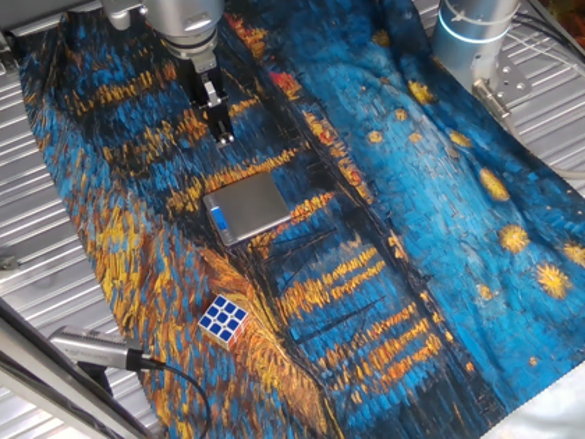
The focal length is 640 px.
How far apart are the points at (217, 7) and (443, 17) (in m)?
0.49
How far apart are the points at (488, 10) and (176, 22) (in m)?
0.53
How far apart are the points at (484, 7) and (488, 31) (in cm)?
5.7
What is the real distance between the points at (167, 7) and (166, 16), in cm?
1.4
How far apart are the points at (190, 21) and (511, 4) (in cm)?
55.5
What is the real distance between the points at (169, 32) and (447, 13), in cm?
52.6
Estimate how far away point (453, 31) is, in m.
1.09
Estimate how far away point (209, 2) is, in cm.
72.7
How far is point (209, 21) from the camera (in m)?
0.75
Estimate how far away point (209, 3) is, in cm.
72.8
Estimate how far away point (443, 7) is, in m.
1.09
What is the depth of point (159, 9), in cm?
71.5
